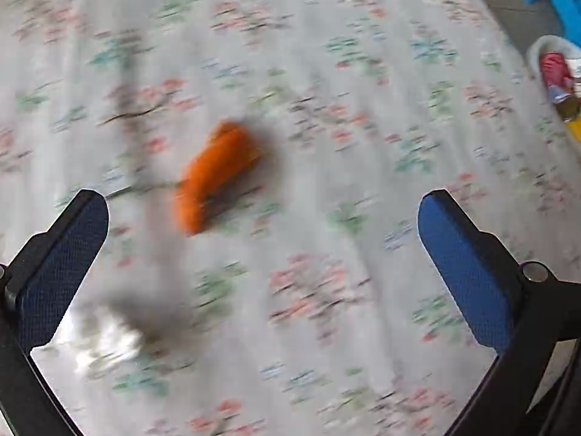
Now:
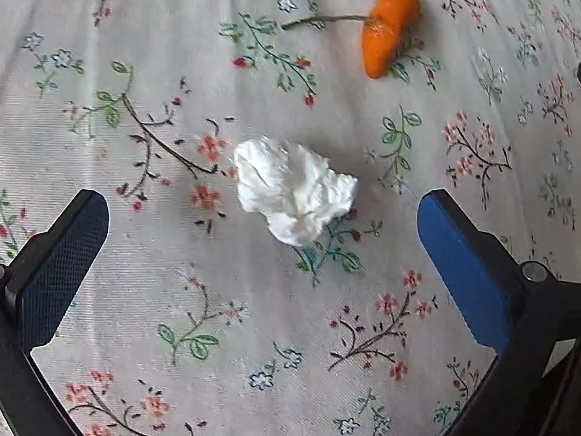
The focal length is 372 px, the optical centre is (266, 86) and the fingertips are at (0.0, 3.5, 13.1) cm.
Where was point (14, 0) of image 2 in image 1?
out of view
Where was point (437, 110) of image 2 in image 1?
[265, 257]
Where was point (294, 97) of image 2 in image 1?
[110, 261]
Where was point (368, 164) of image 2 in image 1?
[179, 315]
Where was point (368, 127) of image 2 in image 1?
[183, 283]
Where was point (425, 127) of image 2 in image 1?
[250, 276]
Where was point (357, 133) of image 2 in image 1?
[170, 288]
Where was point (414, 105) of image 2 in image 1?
[241, 255]
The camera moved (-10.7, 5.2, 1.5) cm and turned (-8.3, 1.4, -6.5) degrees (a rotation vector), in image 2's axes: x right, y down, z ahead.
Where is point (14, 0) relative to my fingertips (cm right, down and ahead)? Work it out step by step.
Match in image 1: out of view, so can't triangulate
Estimated depth ~ 14.6 cm
Right of the camera ~ -12.1 cm
Down from the camera ~ -4.1 cm
From the fingertips = (right, down, depth) - fingertips = (-12.1, -4.1, 14.6) - (0.0, 3.5, 13.1) = (-12.1, -7.6, 1.5) cm
Is that point where the fingertips would close? no
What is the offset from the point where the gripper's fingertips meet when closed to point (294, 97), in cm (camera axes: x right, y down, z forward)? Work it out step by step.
Match in image 1: (110, 261)
Lens distortion: too large to triangulate
Estimated depth ~ 16.3 cm
Right of the camera = (x - centre x) * depth / focal length = (294 - 266) * 16.3 / 372 = 1.2 cm
Down from the camera = (y - centre y) * depth / focal length = (97 - 86) * 16.3 / 372 = 0.5 cm
From the fingertips = (right, down, depth) - fingertips = (1.2, 0.5, 16.3) - (0.0, 3.5, 13.1) = (1.2, -3.0, 3.2) cm
Is that point where the fingertips would close? no
